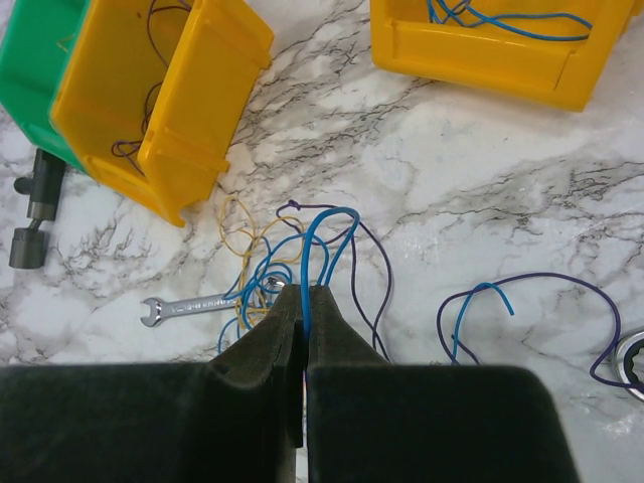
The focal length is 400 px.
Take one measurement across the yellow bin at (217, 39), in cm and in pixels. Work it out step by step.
Physical span ≈ 13.1 cm
Edge pixels: (71, 57), (236, 124)
Apparent span = √((236 - 71)² + (124 - 57)²) = 178 px
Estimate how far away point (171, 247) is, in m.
0.341
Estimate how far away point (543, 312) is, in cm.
21.0
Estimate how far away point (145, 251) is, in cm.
35.6
